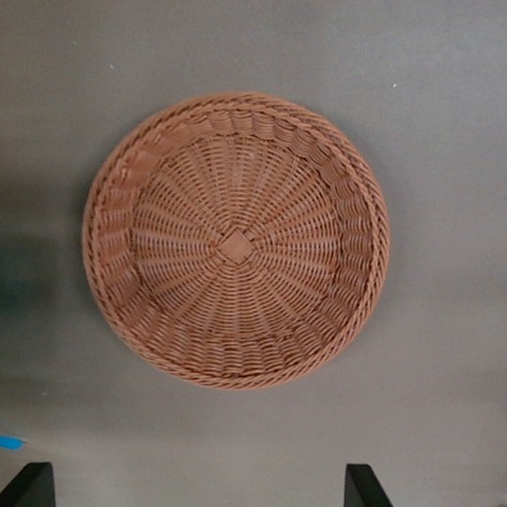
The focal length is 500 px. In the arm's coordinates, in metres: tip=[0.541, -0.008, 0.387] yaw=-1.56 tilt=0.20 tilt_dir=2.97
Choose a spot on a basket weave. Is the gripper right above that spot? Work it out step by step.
Basket weave: at (238, 234)
Going straight down, the gripper lands at: (238, 234)
Error right in the picture ≈ 0.000 m
Error up in the picture ≈ -0.001 m
Picture right, in the arm's axes = (cos(yaw), sin(yaw)) = (cos(-1.56), sin(-1.56)) = (0.011, -1.000)
Picture up, in the arm's axes = (-sin(yaw), cos(yaw)) = (1.000, 0.011)
Move = error right × picture right + error up × picture up = 0.000 × (0.011, -1.000) + (-0.001) × (1.000, 0.011) = (-0.001, 0.000) m
Target = tip + move = (0.541, -0.008) + (-0.001, 0.000) = (0.540, -0.008) m
Length of the move = √((-0.001)² + 0.000²) = 0.001 m
Lined up (within 0.02 m)? 0.001 < 0.02, so yes
